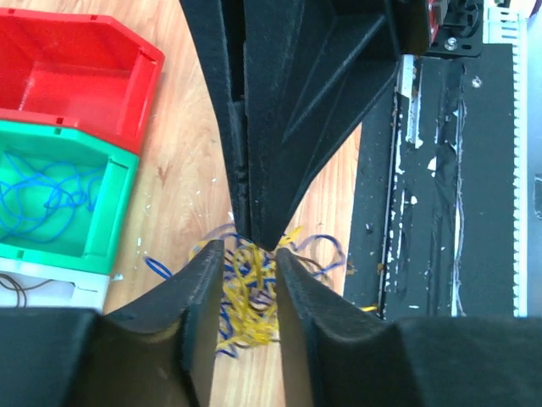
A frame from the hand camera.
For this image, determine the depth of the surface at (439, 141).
15.5 in
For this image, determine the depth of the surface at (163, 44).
16.9 in
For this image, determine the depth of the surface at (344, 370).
2.0 in
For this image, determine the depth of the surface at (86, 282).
12.6 in
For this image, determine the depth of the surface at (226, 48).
3.9 in
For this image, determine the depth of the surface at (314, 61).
4.4 in
